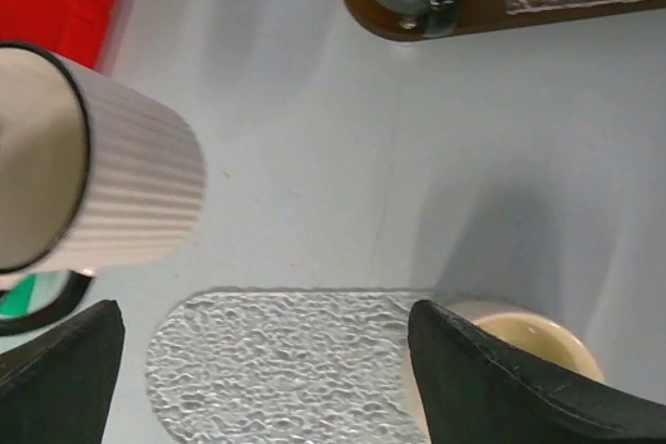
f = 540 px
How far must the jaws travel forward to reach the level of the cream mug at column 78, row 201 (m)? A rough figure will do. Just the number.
0.05
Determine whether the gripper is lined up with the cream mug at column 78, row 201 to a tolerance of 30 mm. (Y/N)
N
